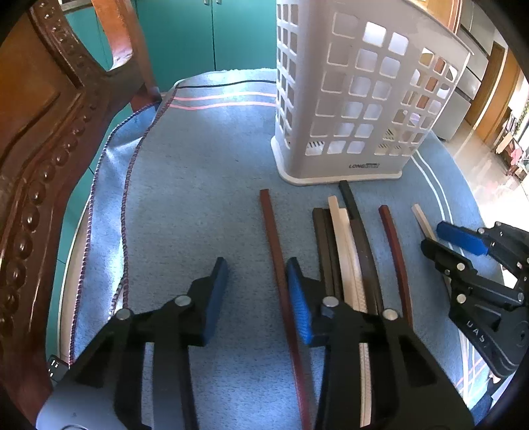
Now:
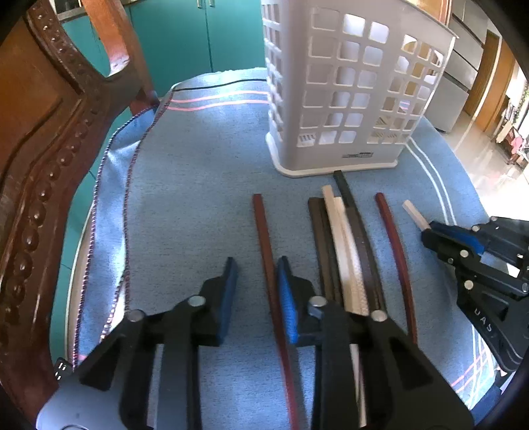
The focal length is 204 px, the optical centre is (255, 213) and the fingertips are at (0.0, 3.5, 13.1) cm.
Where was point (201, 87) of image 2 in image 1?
[205, 85]
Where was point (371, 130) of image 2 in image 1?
[380, 141]
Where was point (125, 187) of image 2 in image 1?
[123, 188]
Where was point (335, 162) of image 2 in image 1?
[341, 172]
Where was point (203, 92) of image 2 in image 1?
[207, 91]
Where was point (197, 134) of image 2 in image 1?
[199, 134]
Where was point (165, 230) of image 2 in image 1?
[161, 237]
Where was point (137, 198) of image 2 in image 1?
[135, 201]
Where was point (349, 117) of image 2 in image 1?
[360, 128]
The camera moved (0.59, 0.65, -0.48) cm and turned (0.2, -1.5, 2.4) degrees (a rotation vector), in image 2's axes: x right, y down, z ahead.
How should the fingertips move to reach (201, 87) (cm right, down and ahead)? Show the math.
Same point in image 1: (205, 85)
Lens distortion: too large to triangulate
Depth by eye ≈ 20.7 cm
Right of the camera ≈ -6.6 cm
Down from the camera ≈ -15.4 cm
Offset = (right, down, depth) - fingertips = (-6.6, -15.4, 20.7) - (0.0, 3.5, 13.1) = (-6.6, -18.9, 7.6) cm
Between the fingers? no
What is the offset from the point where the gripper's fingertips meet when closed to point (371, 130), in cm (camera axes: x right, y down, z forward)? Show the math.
Same point in image 1: (380, 141)
Lens distortion: large, but it mostly cancels out here
Without the rotation = (380, 141) rotated by (-0.2, 1.5, -2.4) degrees = (384, 135)
Shift in x = 384 - 371 = 13 px
Pixels from centre = 384 - 255 = 129 px
Depth = (focal length × move right - pixels from centre × move ahead) / shift = (204 × 0.59 - 129 × (-0.48)) / 13 = (120.36 - (-61.92)) / 13 = 182.28 / 13 = 14.0 cm
Right of the camera ≈ 9.7 cm
Down from the camera ≈ -7.0 cm
Offset = (right, down, depth) - fingertips = (9.7, -7.0, 14.0) - (0.0, 3.5, 13.1) = (9.7, -10.5, 0.9) cm
Between the fingers? no
